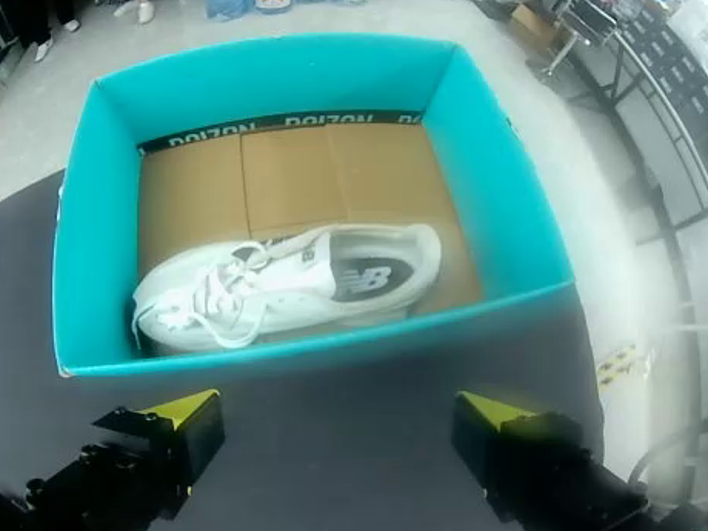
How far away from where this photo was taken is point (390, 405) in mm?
325

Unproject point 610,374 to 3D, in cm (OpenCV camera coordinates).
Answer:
(134.9, 54.9, 123.4)

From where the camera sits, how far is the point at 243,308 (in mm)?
247

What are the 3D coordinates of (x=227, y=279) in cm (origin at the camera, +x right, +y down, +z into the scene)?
(-10.5, 1.1, 25.4)

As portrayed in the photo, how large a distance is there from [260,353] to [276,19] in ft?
6.957

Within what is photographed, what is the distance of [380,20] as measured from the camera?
1669 mm

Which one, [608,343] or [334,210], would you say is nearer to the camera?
[334,210]

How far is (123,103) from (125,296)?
0.692ft

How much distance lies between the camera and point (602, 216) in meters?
1.520

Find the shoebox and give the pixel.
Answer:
(91, 243)

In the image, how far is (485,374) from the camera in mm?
352

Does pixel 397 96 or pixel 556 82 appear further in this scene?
pixel 556 82

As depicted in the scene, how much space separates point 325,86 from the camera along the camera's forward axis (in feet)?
1.100

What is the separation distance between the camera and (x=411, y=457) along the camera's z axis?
31.1 centimetres

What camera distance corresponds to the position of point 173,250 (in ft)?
1.070

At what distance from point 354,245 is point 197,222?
0.191m

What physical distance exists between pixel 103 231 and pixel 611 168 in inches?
103.07

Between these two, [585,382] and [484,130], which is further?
[585,382]
